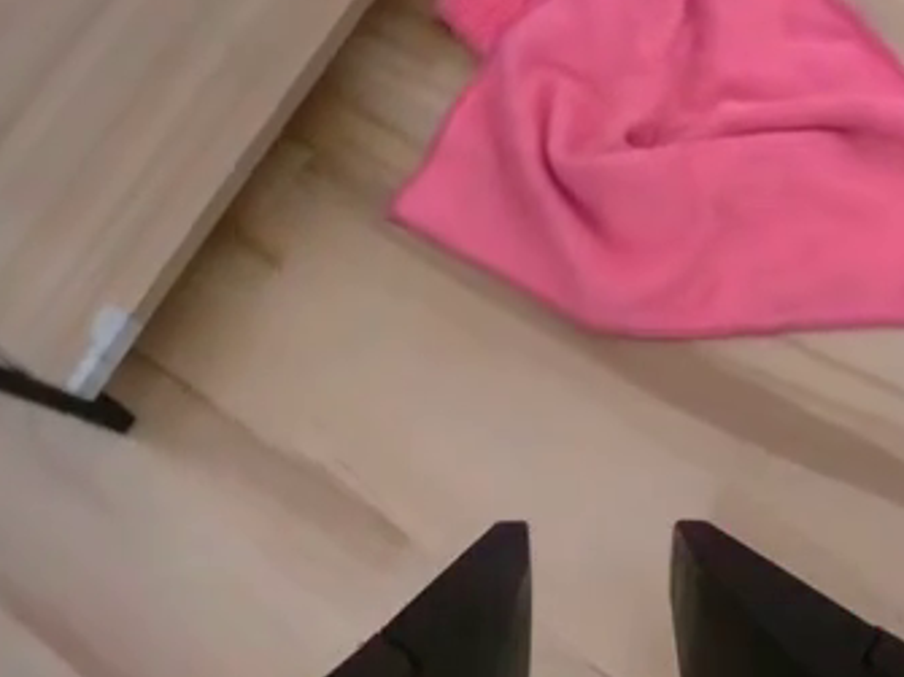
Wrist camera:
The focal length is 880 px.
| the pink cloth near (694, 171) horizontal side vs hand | right |
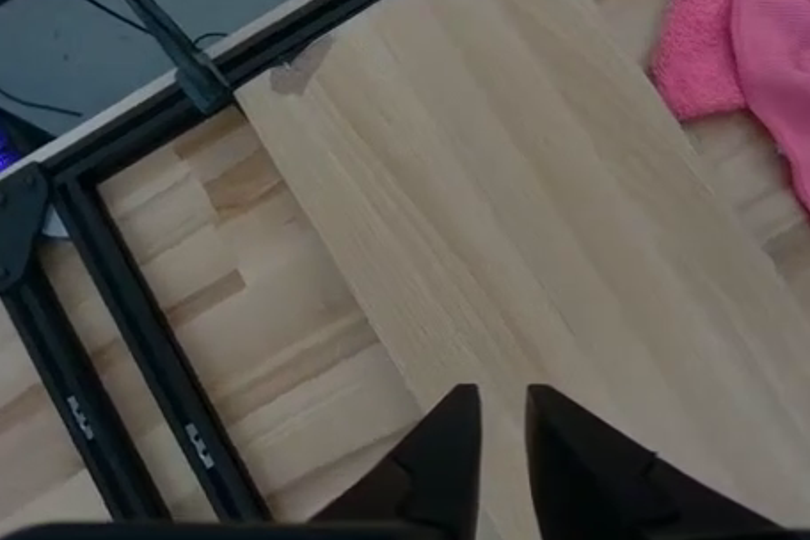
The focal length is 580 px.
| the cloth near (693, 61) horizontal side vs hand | right |
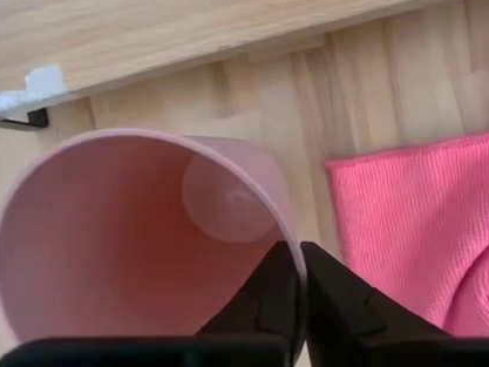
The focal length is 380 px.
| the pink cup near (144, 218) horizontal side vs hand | left |
